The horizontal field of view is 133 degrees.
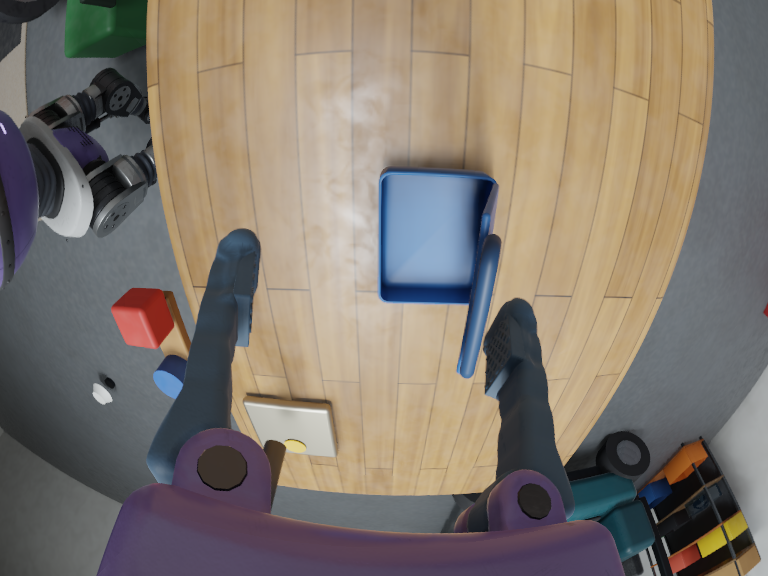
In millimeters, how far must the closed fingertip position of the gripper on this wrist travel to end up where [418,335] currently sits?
326

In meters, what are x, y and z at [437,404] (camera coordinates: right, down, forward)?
(0.090, 0.196, 0.527)

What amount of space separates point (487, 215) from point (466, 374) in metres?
0.12

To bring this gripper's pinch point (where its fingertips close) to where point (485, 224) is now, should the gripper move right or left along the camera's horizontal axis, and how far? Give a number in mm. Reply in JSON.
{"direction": "right", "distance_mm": 67}

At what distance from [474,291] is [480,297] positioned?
0.03 meters

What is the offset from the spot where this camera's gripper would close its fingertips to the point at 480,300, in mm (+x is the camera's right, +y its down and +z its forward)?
(64, 7, 72)

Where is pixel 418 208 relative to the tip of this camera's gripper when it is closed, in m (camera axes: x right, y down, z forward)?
(0.039, -0.090, 0.223)

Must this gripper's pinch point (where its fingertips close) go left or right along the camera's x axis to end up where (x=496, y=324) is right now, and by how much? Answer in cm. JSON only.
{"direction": "right", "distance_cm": 4.9}

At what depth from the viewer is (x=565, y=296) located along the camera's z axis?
0.41 metres

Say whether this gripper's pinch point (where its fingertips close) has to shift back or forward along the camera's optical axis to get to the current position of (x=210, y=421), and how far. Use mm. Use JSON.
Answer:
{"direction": "back", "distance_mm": 79}

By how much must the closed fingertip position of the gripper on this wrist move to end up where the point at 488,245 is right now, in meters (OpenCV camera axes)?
(0.066, -0.028, 0.060)

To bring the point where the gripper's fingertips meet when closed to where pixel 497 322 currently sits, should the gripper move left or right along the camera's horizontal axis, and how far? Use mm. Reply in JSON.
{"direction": "right", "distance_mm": 49}

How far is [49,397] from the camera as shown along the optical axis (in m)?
2.29

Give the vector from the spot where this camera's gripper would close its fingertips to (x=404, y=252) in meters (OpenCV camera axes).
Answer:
(0.025, -0.043, 0.251)

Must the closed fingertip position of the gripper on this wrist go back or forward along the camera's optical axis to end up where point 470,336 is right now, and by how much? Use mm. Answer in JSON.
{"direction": "forward", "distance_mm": 89}

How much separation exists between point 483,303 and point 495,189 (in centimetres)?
11.8

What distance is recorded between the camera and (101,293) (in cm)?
147.9

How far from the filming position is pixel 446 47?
270 millimetres

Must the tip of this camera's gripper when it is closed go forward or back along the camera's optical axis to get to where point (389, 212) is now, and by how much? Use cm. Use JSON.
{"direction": "forward", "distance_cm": 22.6}

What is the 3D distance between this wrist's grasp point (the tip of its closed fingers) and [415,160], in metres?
0.24
